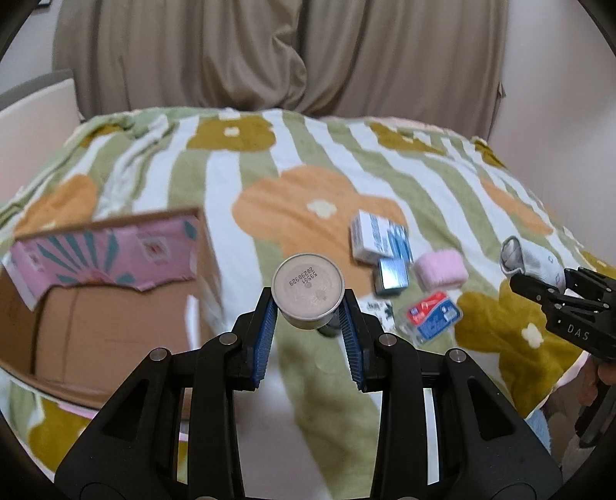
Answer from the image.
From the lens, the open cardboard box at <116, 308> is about 20 centimeters away.
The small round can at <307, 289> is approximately 3 centimeters in width.
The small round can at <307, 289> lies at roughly 11 centimeters from the camera.
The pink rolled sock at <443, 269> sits 28 centimeters from the camera.
